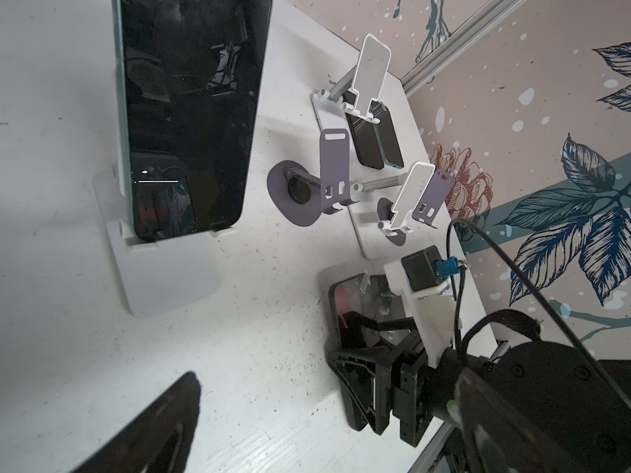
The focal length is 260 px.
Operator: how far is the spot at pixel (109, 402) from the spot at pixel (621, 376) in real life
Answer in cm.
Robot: ~28.7cm.
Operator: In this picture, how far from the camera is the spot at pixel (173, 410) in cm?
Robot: ~8.1cm.
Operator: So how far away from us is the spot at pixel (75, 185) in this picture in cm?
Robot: ~20.1cm.
